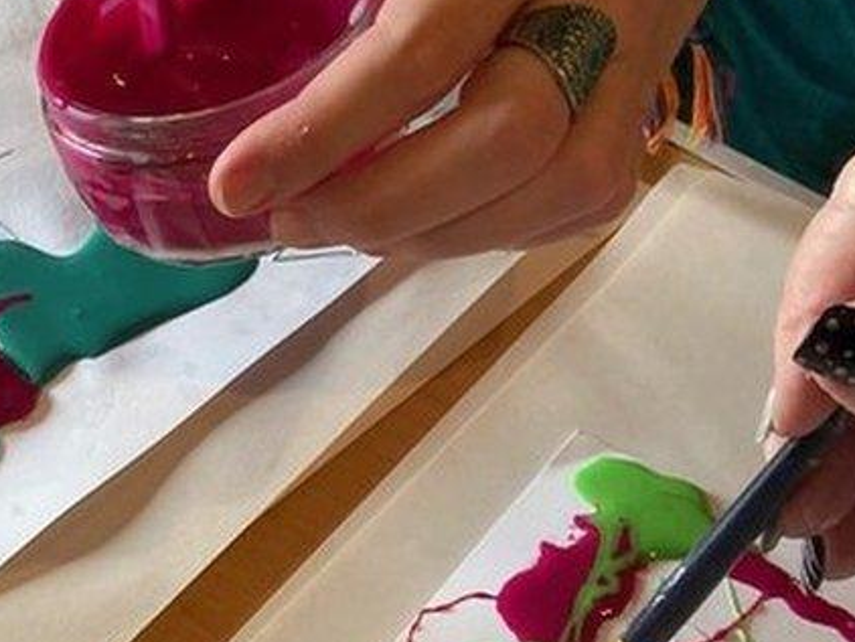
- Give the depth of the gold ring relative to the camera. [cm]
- In this image, the depth of the gold ring is roughly 74.0 cm.
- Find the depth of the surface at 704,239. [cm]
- The picture puts the surface at 704,239 at a depth of 83.4 cm.
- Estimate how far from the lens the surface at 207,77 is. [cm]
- The camera is separated from the surface at 207,77 by 76.5 cm.
